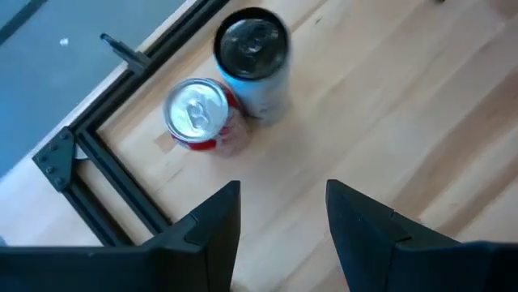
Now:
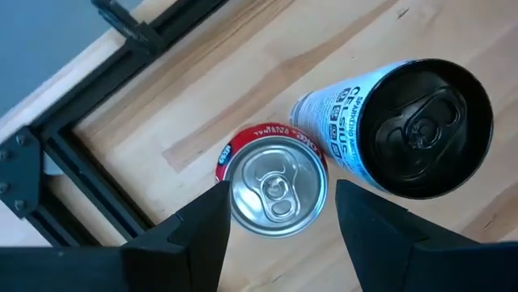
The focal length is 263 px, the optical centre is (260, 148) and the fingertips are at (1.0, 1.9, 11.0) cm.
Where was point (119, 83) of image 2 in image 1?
[124, 94]
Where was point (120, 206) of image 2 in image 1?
[126, 182]
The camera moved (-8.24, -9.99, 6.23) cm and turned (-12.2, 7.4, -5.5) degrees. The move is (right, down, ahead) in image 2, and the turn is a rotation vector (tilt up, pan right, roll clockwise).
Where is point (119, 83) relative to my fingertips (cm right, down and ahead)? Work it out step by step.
Same point in image 1: (124, 94)
Lens distortion: small
Corrected for the turn = (124, 94) rotated by (12.2, -7.4, 5.5) degrees = (74, 7)
Disparity in y = 7 − 83 = -76 px
Pixels from centre = 7 − 148 = -141 px
Depth = (focal length × move down − pixels from centre × move ahead) ÷ disparity = (263 × (-9.99) − (-141) × 6.23) ÷ (-76) = (-2627.37 − (-878.43)) ÷ (-76) = -1748.94 ÷ (-76) = 23.0 cm
Right of the camera ≈ -12.5 cm
Down from the camera ≈ -5.8 cm
Offset = (right, down, depth) − fingertips = (-12.5, -5.8, 23.0) − (1.0, 1.9, 11.0) = (-13.5, -7.7, 12.0) cm
Between the fingers? no
